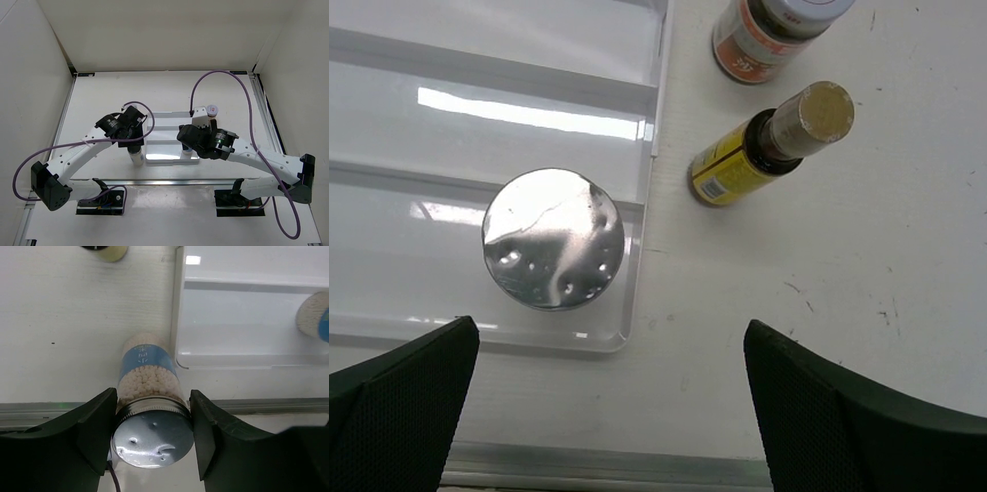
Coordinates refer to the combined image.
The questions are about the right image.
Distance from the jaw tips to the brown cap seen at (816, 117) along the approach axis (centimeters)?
10.0
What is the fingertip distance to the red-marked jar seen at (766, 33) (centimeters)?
23.8
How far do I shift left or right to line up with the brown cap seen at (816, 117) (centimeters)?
8.9 to the right
